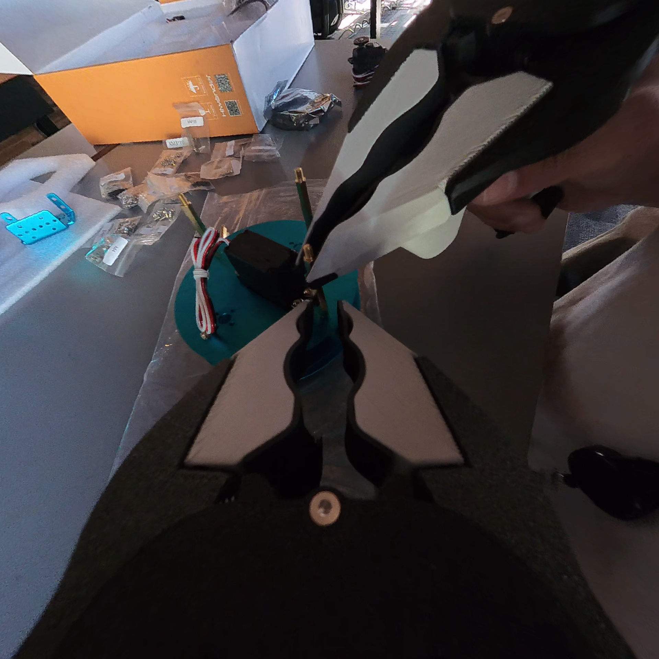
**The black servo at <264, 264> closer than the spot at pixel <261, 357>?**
No

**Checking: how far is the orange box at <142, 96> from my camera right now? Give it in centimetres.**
Roughly 35.1 cm

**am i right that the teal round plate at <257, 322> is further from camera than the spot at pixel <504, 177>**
Yes

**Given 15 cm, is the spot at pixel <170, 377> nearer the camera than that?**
No

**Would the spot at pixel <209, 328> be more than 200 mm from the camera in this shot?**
No

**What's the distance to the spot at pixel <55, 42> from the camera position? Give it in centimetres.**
Roughly 41.0 cm

